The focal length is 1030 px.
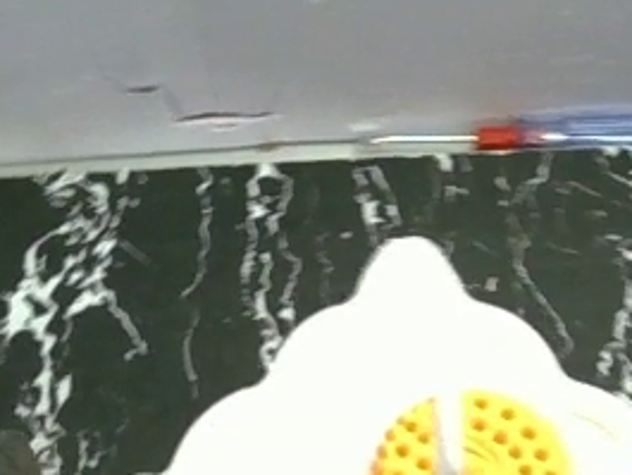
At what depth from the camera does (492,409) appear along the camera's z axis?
0.816 feet

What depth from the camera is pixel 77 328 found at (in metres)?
0.567

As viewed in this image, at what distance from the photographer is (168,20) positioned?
57.1 cm

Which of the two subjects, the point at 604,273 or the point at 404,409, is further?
the point at 604,273

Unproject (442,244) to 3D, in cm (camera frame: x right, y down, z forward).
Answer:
(7.2, 0.5, 58.7)

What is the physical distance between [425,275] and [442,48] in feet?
1.134

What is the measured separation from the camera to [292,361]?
0.259 m

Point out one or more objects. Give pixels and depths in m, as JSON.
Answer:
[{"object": "screwdriver", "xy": [568, 130], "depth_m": 0.626}]

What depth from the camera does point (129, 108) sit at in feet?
2.034

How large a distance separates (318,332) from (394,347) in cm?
2.0

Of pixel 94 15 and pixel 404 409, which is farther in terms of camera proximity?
pixel 94 15

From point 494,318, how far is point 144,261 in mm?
354

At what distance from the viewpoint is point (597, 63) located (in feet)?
1.976

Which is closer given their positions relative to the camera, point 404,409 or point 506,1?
point 404,409

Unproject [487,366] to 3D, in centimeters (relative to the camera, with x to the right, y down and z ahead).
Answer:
(4.4, 3.3, 25.8)

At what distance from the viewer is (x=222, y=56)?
0.595 m

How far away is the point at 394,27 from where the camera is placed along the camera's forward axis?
58.0 cm

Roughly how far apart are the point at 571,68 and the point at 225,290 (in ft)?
0.778
